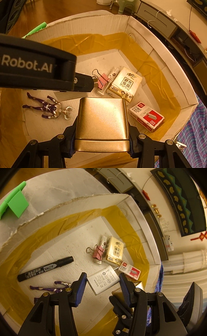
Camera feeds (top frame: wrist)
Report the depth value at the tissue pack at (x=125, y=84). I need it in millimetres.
201
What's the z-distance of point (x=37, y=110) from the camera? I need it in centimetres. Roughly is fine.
17
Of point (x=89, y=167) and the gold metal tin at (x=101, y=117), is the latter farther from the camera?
no
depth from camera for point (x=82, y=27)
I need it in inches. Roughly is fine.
6
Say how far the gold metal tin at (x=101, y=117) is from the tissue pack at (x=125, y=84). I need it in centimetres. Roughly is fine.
13
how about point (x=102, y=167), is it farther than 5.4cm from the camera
yes
